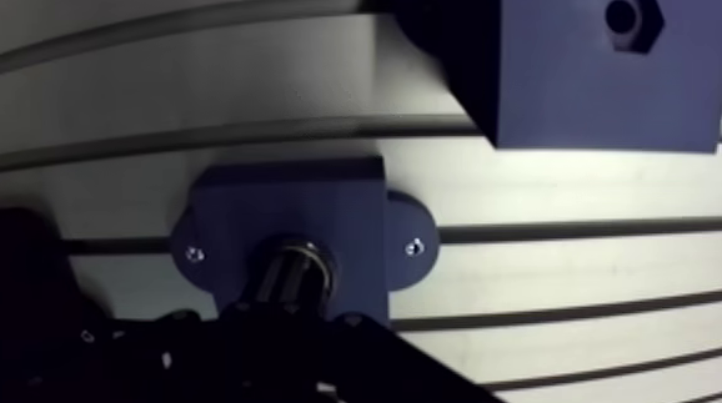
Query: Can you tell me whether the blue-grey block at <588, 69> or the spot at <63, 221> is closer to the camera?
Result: The blue-grey block at <588, 69>.
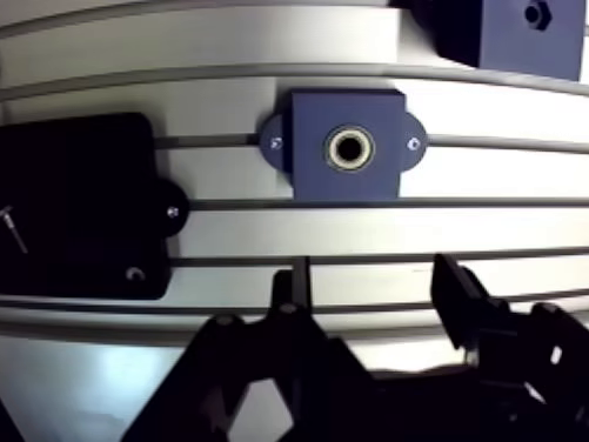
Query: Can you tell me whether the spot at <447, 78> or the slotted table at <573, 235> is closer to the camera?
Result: The spot at <447, 78>.
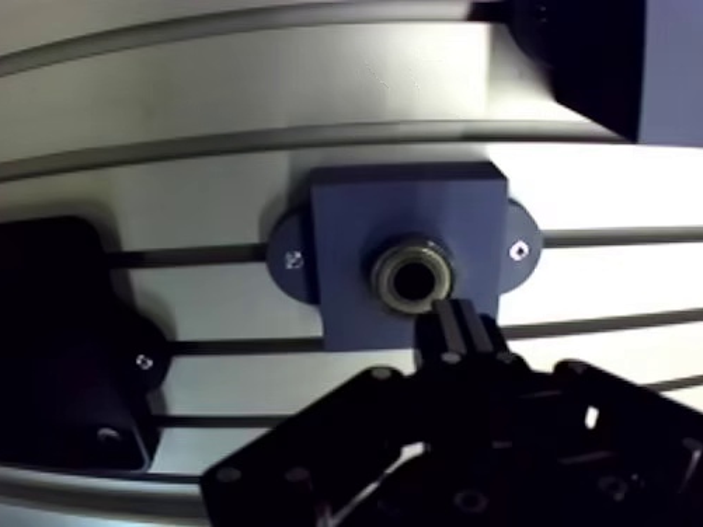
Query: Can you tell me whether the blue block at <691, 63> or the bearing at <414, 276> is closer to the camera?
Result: The blue block.
